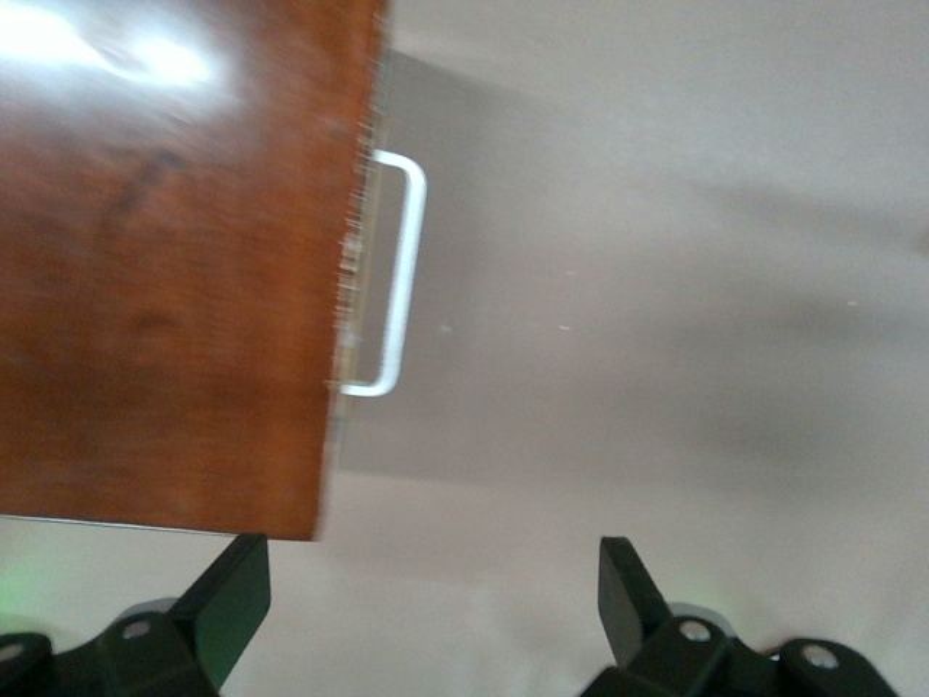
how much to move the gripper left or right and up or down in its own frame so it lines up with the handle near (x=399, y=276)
Go 5.7 cm left and 10.4 cm up.
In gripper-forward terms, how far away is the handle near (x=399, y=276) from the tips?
The handle near (x=399, y=276) is 38.7 cm ahead.
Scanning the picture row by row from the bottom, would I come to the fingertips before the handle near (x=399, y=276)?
Yes.
